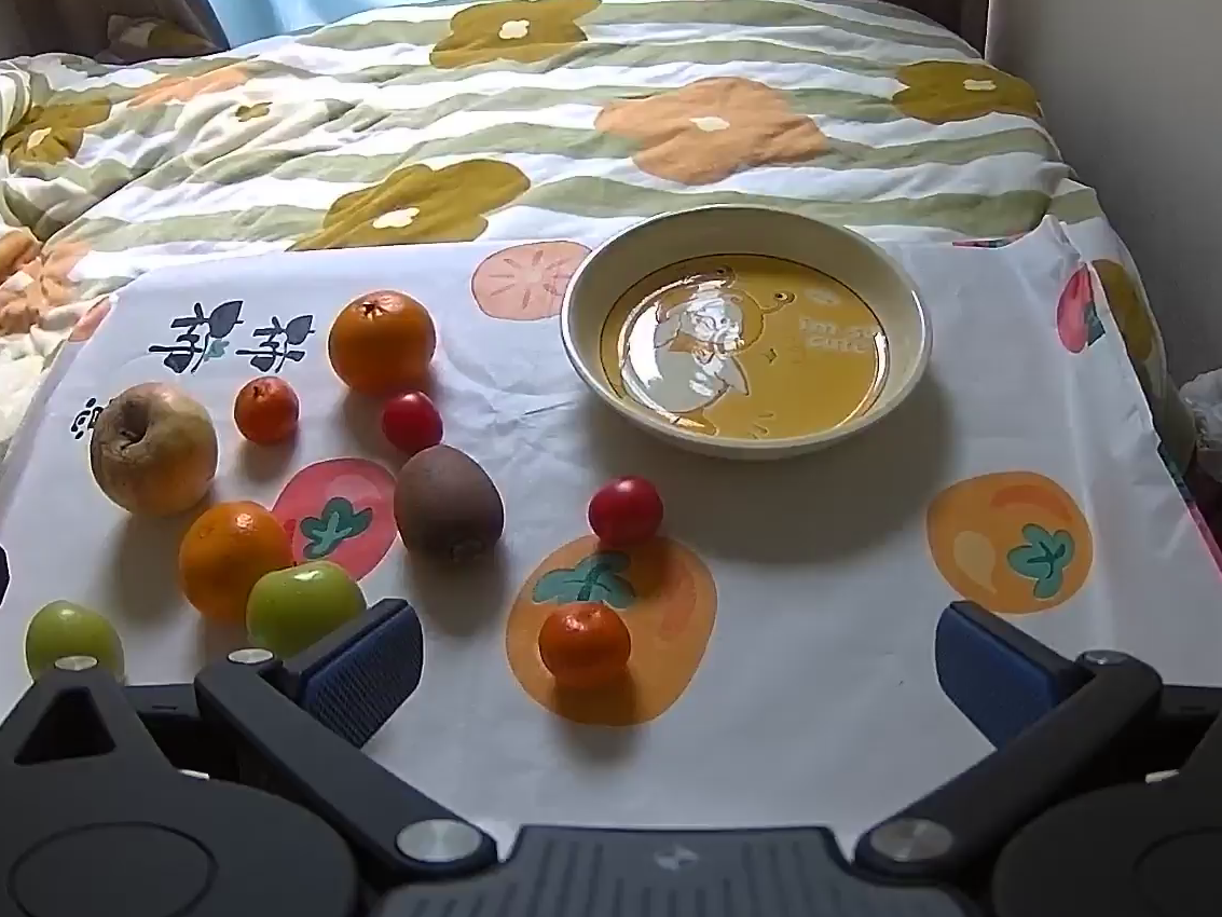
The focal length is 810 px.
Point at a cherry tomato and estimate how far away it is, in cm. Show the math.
Pixel: (627, 510)
Edge pixels: (589, 524), (662, 501)
Size in pixels = √((662 - 589)² + (524 - 501)²) = 77 px
True size ≈ 3.5 cm
Depth = focal length × true size / size in pixels = 810 × 3.5 / 77 = 36.8 cm
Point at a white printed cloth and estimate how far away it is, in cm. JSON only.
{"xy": [824, 575], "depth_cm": 35.8}
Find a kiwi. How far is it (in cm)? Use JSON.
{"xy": [449, 502], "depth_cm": 34.8}
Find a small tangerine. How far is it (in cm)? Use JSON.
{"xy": [584, 642], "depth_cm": 30.8}
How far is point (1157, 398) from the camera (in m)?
0.71
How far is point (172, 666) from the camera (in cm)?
32.0
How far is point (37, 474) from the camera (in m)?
0.40
